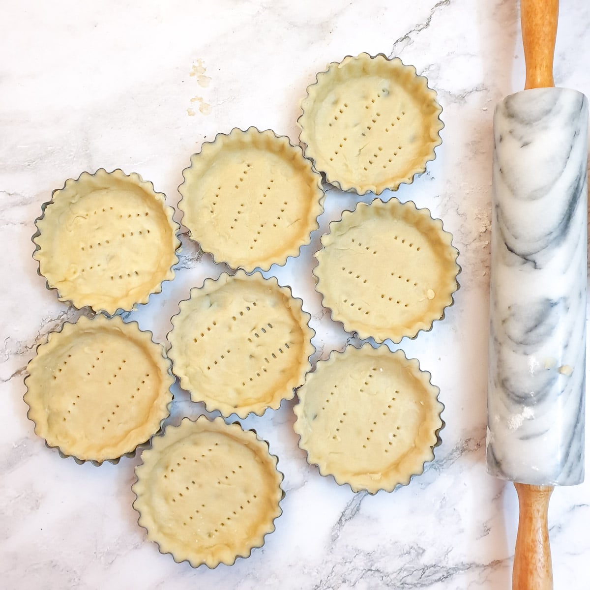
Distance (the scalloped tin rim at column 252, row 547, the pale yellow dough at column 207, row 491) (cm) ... 4.7
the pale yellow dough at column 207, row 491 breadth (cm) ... 9.9
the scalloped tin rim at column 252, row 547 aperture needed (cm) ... 10.1
